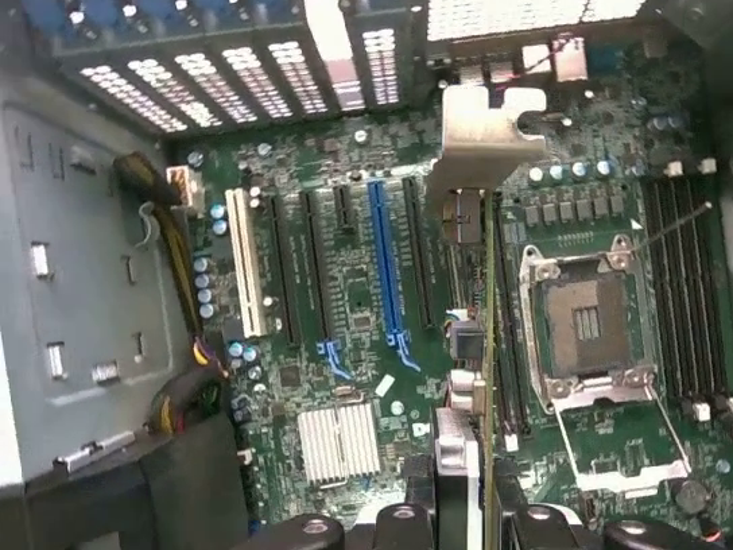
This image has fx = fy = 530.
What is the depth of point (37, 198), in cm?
20.2
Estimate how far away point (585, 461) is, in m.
0.324
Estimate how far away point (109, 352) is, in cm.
23.6
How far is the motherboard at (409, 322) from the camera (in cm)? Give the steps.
Physical size ~ 30.7 cm
Edge pixels: (226, 345), (727, 283)
Apparent size = sqrt((727 - 226)**2 + (345 - 283)**2) = 505 px
Depth = focal length * physical size / apparent size = 530 * 30.7 / 505 = 32.2 cm
